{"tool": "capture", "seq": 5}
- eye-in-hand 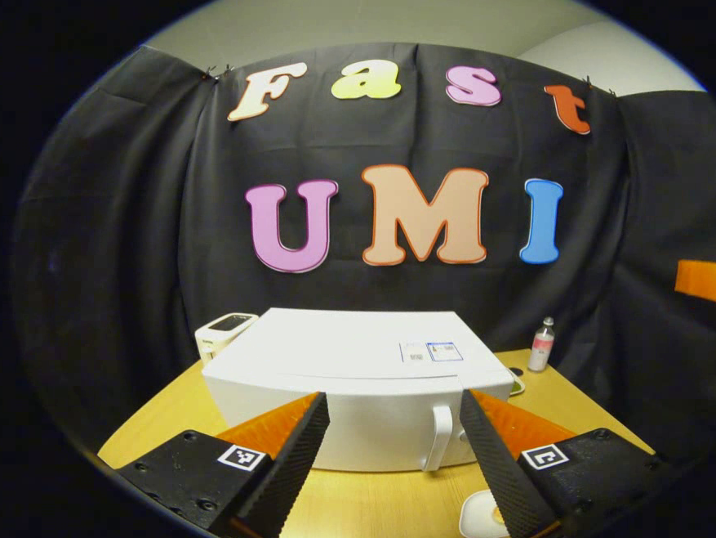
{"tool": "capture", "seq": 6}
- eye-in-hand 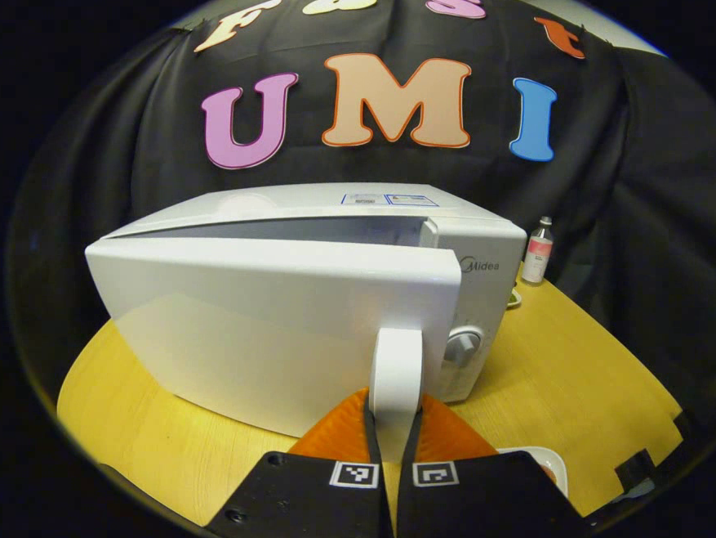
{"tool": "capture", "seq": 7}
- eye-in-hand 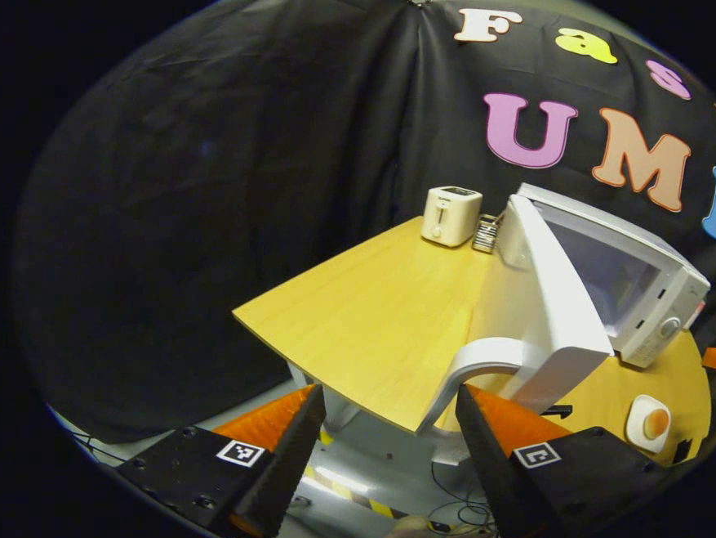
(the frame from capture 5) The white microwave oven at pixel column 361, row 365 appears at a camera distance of 30.8 cm.
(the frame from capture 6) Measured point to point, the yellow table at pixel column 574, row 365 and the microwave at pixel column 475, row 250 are 36.8 cm apart.
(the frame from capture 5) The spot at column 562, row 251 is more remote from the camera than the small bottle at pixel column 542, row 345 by 8.9 cm.
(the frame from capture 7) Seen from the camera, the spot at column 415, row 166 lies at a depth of 87.0 cm.
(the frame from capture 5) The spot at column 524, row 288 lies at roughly 66.3 cm from the camera.
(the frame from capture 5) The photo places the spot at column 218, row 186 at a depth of 75.0 cm.
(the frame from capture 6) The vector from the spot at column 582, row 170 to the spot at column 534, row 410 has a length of 73.8 cm.
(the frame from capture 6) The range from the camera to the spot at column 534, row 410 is 24.1 cm.
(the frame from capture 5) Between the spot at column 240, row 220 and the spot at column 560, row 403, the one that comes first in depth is the spot at column 560, row 403.
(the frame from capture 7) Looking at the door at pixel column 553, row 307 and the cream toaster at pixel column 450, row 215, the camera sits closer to the door.
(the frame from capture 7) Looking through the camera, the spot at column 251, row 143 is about 52.4 cm away.
